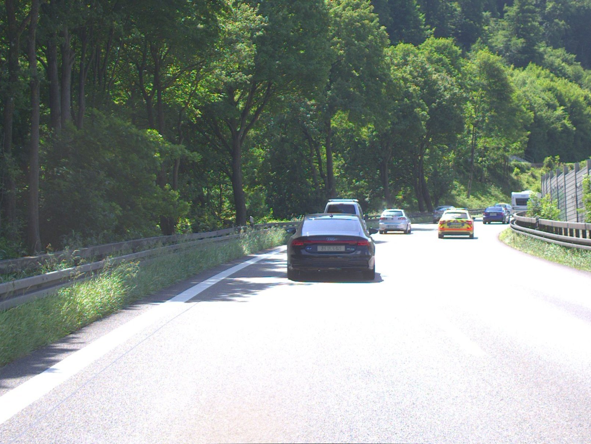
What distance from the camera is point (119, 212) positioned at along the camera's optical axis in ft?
108

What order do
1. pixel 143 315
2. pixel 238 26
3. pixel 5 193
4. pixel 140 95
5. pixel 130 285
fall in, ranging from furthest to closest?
pixel 140 95, pixel 238 26, pixel 5 193, pixel 130 285, pixel 143 315

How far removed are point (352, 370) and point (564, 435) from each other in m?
3.57

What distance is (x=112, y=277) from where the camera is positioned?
60.7 ft

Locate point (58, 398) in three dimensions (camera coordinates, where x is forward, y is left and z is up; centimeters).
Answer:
(1005, 188, -139)

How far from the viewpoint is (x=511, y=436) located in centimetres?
849

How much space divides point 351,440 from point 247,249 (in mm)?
29976

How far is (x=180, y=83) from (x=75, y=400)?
39.8 metres

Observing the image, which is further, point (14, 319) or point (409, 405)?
point (14, 319)

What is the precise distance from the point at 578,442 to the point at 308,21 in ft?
176

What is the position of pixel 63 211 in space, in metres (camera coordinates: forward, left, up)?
(30.59, 5.59, 0.25)

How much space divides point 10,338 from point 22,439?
3.96 m

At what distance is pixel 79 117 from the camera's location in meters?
36.9

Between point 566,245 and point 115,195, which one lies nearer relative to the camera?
point 115,195

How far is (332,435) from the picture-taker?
8.41 m

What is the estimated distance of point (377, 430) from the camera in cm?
870

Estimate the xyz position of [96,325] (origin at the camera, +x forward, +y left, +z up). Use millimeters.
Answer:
(16368, 2562, -1319)

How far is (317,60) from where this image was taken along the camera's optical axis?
197 ft

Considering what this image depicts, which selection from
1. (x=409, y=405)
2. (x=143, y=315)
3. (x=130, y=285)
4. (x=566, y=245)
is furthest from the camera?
(x=566, y=245)

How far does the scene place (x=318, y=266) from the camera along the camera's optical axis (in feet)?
84.2

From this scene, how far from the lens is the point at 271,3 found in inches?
2365

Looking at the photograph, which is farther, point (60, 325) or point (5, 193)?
point (5, 193)

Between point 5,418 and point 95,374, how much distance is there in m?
2.34
